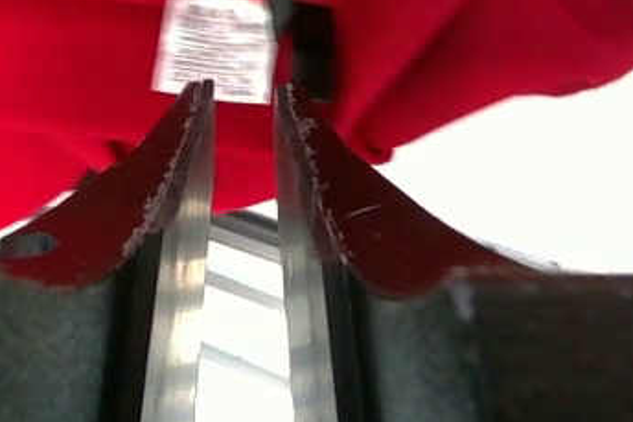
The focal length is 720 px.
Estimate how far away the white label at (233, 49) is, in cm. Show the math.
True size ≈ 3.1 cm
Opposite edges: (160, 39), (275, 56)
Size in pixels = √((275 - 160)² + (56 - 39)²) = 116 px
Depth = focal length · true size / size in pixels = 720 · 3.1 / 116 = 19.2 cm
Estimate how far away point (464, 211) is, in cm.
21.9
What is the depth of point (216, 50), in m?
0.184
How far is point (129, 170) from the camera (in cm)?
10.3
